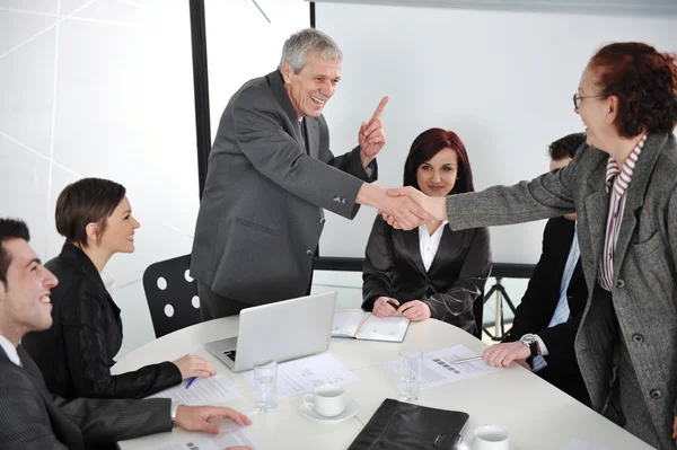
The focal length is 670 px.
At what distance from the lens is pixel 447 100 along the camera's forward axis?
350cm

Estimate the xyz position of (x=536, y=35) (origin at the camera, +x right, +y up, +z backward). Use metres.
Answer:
(1.00, 0.96, -3.38)

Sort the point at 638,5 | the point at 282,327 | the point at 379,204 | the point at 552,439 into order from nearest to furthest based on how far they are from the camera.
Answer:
the point at 552,439 → the point at 282,327 → the point at 379,204 → the point at 638,5

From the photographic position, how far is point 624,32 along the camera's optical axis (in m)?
3.32

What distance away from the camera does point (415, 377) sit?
1.68 m

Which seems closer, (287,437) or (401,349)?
(287,437)

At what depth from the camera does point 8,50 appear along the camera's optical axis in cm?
332

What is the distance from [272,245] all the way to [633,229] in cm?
129

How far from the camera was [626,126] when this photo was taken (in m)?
1.58

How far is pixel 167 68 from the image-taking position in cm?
379

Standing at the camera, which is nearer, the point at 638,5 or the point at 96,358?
the point at 96,358

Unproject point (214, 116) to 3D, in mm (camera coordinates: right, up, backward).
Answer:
(-741, 649, -4004)

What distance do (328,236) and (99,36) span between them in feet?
5.38

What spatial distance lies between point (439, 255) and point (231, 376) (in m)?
1.17

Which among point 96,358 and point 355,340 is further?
point 355,340

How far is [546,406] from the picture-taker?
64.2 inches

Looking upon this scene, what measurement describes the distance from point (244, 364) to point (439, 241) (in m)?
1.19

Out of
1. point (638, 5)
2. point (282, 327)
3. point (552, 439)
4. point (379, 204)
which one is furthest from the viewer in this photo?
point (638, 5)

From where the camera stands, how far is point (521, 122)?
346cm

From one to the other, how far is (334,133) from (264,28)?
75 centimetres

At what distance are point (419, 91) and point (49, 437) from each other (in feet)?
8.84

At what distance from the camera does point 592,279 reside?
1.71 meters

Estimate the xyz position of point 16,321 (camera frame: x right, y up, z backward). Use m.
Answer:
(-0.66, -0.20, -1.37)
